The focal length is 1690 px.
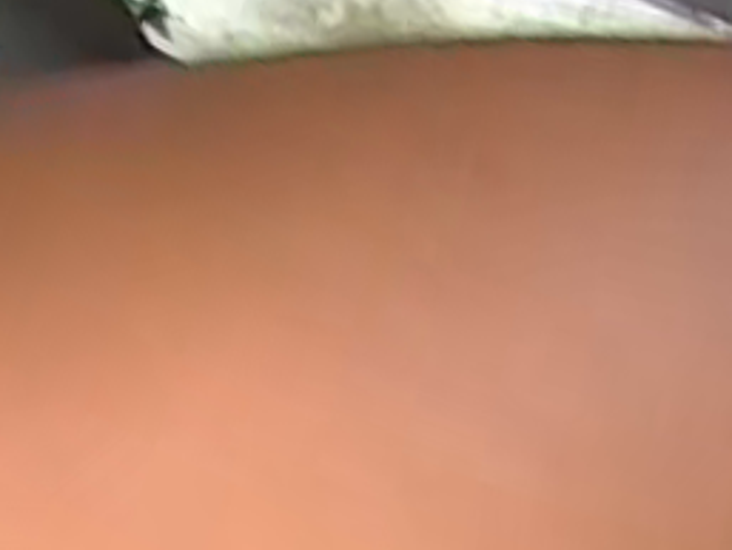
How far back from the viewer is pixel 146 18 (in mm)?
1061

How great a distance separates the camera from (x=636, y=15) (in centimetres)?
121.5

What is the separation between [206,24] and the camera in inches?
43.00

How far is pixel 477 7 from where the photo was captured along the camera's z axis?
3.835ft
